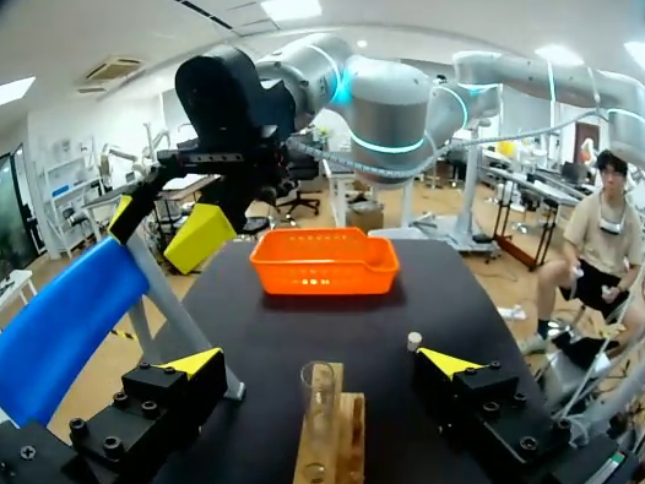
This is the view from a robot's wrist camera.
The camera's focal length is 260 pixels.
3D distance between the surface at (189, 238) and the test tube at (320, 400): 20.6 cm.
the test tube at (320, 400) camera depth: 23.1 cm.
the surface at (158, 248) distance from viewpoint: 240.5 cm.
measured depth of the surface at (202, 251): 13.9 cm.
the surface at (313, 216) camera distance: 309.6 cm.
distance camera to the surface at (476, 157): 200.7 cm.
